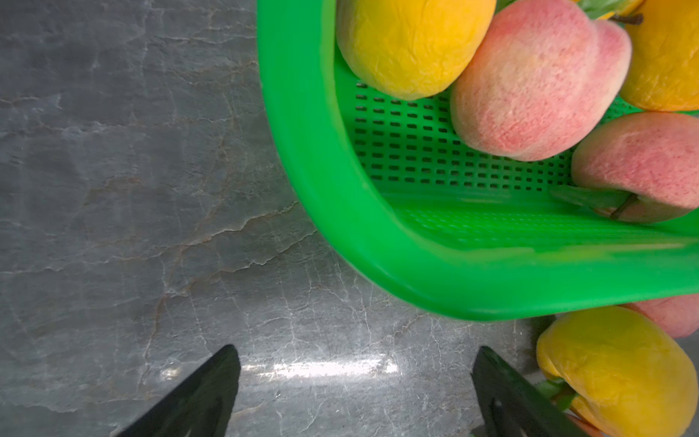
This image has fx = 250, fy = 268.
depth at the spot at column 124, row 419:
122 millimetres
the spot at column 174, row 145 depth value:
128 millimetres
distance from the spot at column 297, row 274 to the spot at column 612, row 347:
190 millimetres
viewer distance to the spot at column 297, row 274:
146 millimetres
